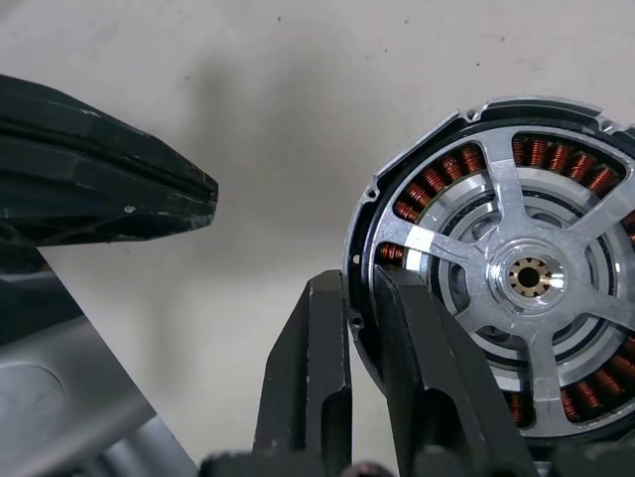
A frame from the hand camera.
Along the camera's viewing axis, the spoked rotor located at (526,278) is 9 cm out.
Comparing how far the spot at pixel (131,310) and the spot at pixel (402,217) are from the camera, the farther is the spot at pixel (131,310).
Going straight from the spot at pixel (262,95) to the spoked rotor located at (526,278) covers 12 cm.
